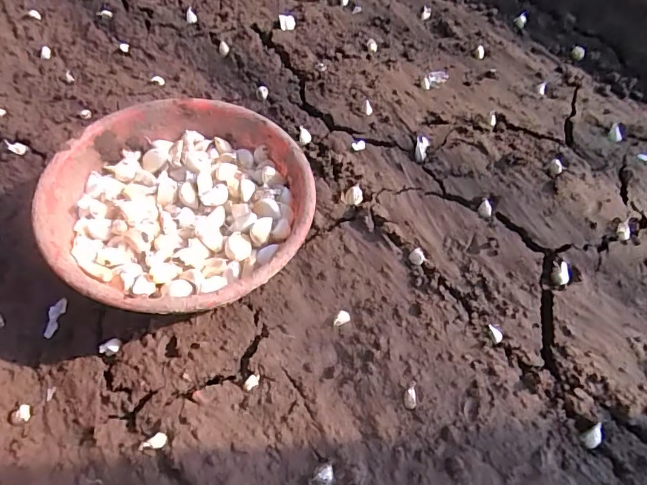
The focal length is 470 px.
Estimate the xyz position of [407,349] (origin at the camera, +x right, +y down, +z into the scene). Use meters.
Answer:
(0.093, 0.117, 0.514)

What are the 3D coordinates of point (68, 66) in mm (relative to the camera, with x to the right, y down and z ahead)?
(-459, -317, 858)

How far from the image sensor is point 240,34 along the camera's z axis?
2.656ft

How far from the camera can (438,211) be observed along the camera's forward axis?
58.0cm

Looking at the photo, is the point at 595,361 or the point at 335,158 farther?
the point at 335,158

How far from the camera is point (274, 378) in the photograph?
0.50 m

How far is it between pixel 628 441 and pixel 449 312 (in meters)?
0.21

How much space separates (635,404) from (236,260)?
431 mm

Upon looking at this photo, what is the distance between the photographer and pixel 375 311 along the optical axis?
53.7 centimetres

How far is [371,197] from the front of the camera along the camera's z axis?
0.59m

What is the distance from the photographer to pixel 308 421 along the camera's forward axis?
0.48m

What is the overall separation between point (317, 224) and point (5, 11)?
884 mm

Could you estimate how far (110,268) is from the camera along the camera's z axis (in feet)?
1.63

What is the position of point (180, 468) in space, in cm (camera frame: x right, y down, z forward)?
(-13.8, 21.9, 45.8)

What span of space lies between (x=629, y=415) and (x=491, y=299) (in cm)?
17.0

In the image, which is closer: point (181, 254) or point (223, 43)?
point (181, 254)

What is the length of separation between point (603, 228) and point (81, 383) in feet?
2.00

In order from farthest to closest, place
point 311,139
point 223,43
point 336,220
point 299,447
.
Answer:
point 223,43 → point 311,139 → point 336,220 → point 299,447

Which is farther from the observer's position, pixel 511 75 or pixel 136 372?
pixel 511 75

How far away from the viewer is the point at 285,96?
2.381ft

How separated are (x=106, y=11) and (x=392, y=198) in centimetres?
70.4

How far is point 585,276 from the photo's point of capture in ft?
1.71

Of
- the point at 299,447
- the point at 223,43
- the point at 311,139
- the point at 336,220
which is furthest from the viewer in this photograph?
the point at 223,43
